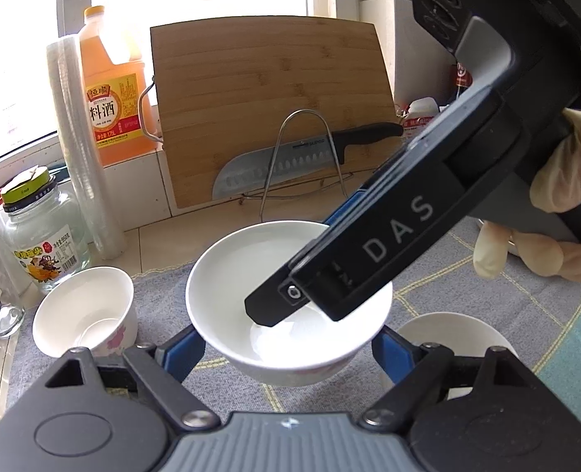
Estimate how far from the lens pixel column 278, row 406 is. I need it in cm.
20.3cm
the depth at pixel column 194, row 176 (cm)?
35.4cm
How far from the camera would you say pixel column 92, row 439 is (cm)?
4.3cm
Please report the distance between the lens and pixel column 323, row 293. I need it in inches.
2.9in
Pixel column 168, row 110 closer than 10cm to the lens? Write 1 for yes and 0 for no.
0
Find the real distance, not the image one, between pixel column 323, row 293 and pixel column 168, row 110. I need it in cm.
34.3cm
